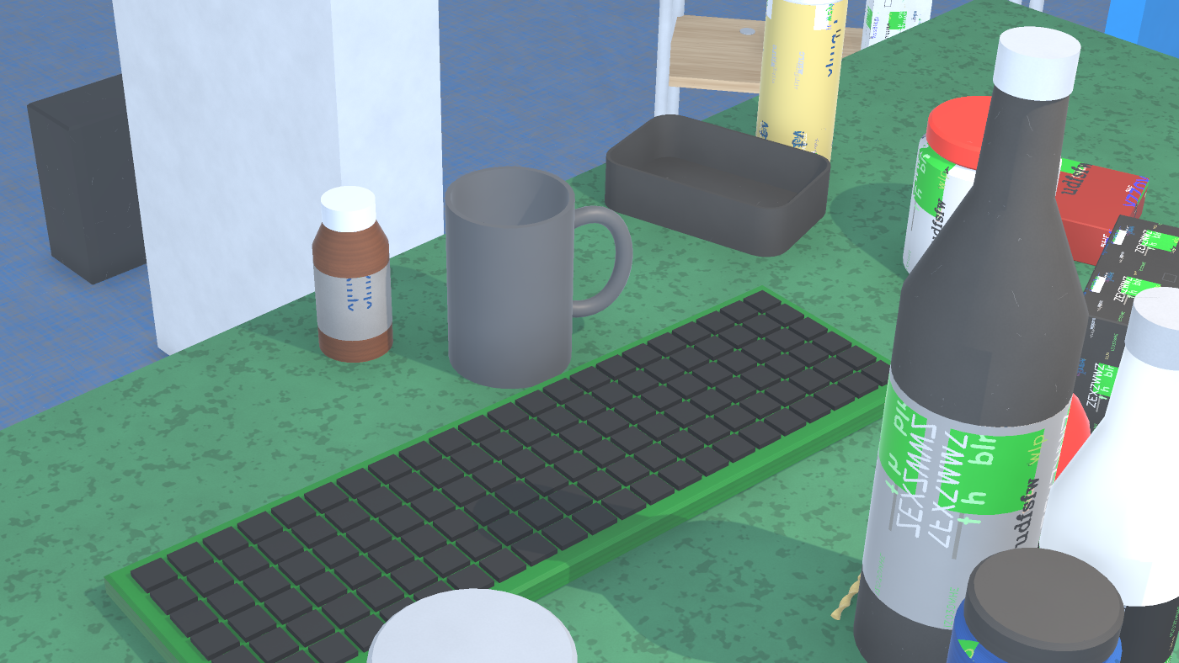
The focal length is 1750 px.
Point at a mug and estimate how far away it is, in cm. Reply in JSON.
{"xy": [519, 274], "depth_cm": 94.3}
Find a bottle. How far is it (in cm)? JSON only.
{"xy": [978, 369], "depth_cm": 69.3}
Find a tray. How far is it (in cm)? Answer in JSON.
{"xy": [722, 173], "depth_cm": 120.1}
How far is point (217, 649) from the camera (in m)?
0.777
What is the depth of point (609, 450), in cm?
90.8
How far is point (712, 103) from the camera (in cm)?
318.8
